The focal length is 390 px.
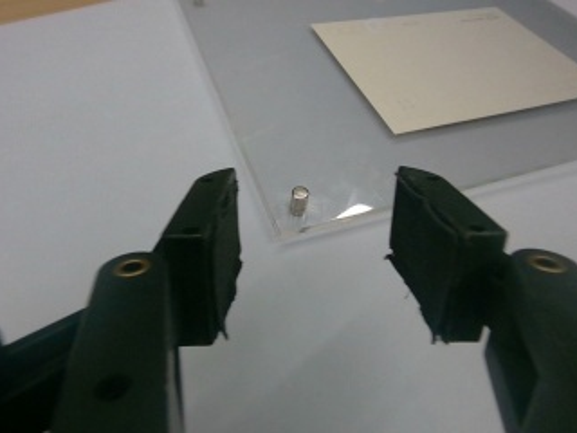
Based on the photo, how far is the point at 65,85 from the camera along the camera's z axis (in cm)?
24.0

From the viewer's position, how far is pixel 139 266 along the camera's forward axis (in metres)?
0.078

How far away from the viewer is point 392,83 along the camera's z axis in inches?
10.68

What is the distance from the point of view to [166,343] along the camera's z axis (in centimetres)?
5.8

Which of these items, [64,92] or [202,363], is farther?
[64,92]

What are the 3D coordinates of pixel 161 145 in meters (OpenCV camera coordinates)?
(-0.069, -0.039, 0.214)

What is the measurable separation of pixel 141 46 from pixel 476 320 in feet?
0.915

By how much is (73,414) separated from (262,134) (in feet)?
0.635

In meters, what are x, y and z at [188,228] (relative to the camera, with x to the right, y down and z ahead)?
(-0.021, 0.002, 0.081)

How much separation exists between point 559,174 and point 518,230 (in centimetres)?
6.3

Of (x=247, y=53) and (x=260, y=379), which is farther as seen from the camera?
(x=247, y=53)

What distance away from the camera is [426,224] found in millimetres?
89

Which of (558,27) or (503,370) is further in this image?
(558,27)

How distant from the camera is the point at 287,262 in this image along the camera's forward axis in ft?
0.573

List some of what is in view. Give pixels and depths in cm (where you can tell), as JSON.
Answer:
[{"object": "clear plate", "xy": [289, 116]}, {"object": "small metal post", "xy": [298, 199], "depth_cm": 19.2}]

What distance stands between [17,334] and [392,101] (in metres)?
0.235

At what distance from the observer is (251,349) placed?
15.0 cm

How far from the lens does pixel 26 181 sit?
19.0cm
